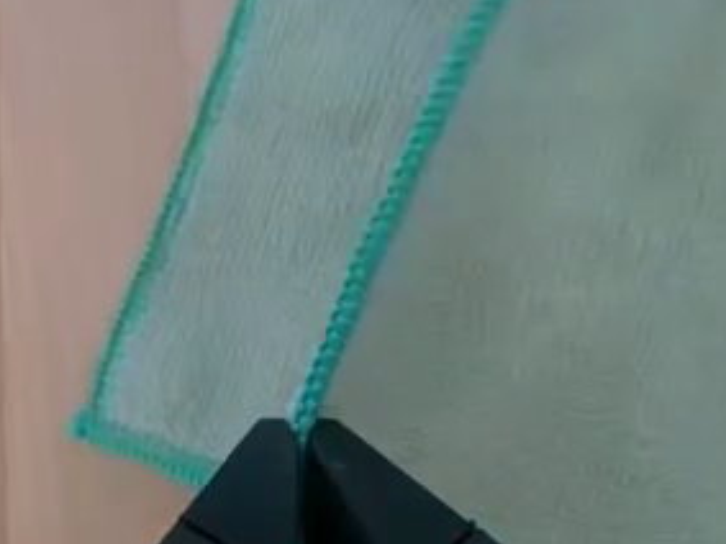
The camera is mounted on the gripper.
**Question:** Looking at this photo, what's the depth of pixel 550,191? No need to be exact. Spell it out.
**Answer:** fifteen centimetres

**Question:** What's the distance between pixel 470,493 and pixel 601,527? No need to be exact. Spell it out.
**Answer:** two centimetres

**Question:** What distance is pixel 532,404 from the camera at? No need to be exact. Spell it out.
**Answer:** fifteen centimetres

**Question:** What distance is there between pixel 165,96 and pixel 532,404? No need to be exact. Spell it out.
**Answer:** ten centimetres

**Question:** What is the direct line distance between pixel 411,314 and pixel 693,239? No need to be exact. Spell it out.
**Answer:** five centimetres

**Question:** Estimate the distance between the camera and pixel 601,527. No need to be exact. Spell it out.
**Answer:** fourteen centimetres

